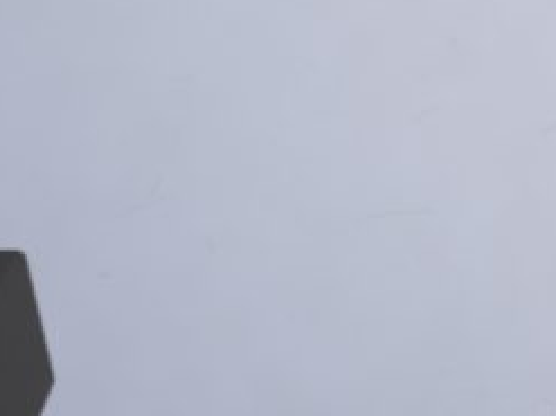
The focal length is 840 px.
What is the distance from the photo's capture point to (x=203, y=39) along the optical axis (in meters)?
0.394

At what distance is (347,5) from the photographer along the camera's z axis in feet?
1.236

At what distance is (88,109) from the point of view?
1.387ft

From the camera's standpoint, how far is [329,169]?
0.426m

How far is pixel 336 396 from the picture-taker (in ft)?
1.686

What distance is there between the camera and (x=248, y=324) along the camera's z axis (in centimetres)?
49.0
